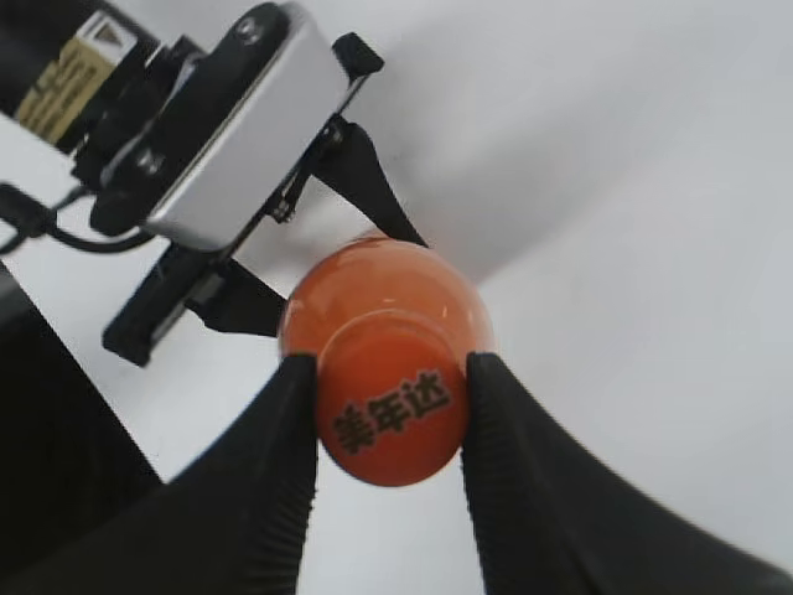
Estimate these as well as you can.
The Euclidean distance from the gripper fingertips to the cap @ (393, 415) is 1.0 centimeters.
